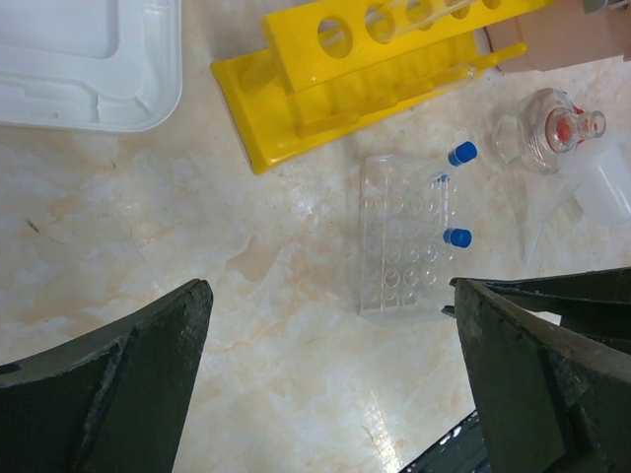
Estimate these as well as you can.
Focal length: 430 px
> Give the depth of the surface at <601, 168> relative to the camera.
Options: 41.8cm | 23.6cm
41.8cm
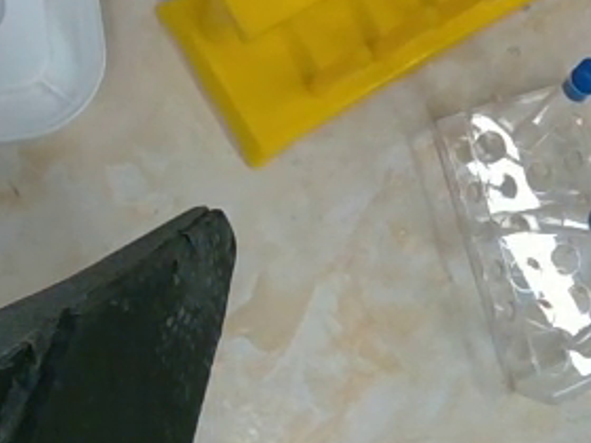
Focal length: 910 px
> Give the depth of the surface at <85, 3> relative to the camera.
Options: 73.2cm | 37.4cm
37.4cm
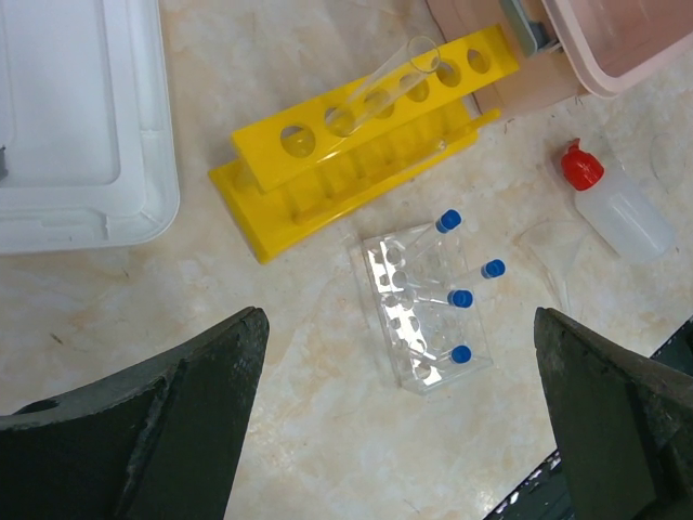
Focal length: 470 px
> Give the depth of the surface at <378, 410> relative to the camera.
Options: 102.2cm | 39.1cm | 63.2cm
39.1cm
